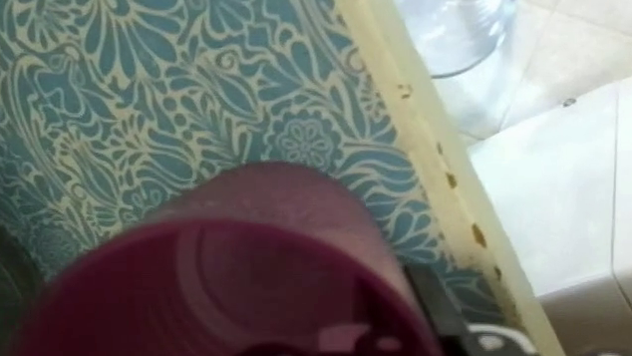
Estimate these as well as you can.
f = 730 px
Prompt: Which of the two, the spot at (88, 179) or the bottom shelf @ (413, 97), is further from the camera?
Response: Probably the spot at (88, 179).

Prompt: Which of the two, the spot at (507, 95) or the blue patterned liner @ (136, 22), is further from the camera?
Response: Probably the spot at (507, 95).

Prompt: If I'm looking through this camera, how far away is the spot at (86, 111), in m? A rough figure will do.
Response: Looks like 0.24 m.

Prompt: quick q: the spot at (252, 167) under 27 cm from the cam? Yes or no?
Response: Yes

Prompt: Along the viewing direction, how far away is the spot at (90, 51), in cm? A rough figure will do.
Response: That's 23 cm.

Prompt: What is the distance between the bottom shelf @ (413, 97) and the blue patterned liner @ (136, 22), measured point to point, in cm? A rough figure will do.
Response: Around 8 cm.

